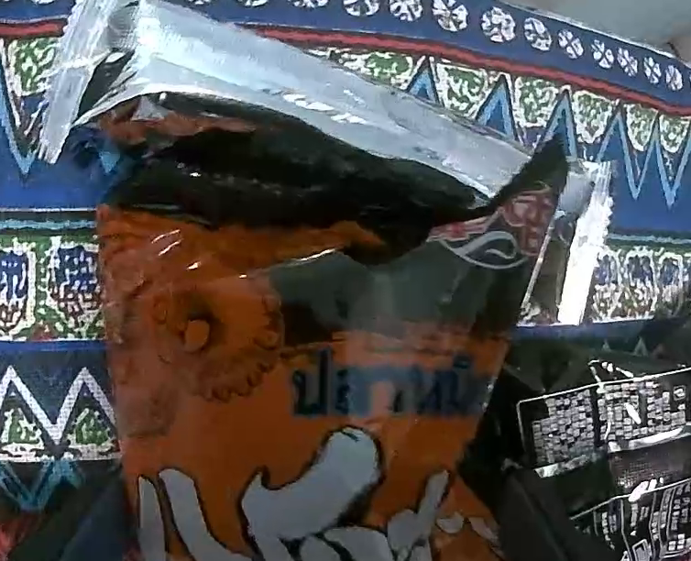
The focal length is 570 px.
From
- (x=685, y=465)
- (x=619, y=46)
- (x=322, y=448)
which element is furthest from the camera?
(x=619, y=46)

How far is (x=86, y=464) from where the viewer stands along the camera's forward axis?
0.121 meters

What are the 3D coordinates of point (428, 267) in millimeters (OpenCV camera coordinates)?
(13, -2, 88)

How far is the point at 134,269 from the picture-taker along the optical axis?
108mm

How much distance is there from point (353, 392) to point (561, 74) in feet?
0.445

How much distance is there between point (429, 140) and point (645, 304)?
4.52 inches

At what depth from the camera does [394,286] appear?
0.086m

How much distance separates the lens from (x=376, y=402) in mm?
82

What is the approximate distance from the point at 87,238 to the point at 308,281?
0.227ft

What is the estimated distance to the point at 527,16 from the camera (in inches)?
6.25

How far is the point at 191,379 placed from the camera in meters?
0.091

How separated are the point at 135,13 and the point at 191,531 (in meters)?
0.109

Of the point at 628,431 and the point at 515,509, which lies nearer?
the point at 515,509

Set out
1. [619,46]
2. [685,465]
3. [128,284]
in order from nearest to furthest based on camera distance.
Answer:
[128,284], [685,465], [619,46]

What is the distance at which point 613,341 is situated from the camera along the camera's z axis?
0.585ft

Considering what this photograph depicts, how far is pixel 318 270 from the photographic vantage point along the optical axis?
0.297ft

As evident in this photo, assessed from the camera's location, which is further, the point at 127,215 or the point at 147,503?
the point at 127,215

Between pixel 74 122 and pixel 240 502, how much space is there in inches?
3.34

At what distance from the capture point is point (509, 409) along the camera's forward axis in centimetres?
14.5

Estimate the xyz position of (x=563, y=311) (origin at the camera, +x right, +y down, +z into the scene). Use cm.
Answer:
(6.2, 0.8, 15.3)

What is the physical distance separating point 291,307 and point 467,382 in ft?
0.099

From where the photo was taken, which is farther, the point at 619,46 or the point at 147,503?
the point at 619,46

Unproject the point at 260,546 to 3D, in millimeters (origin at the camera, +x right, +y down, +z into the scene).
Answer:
(-13, 43, 83)
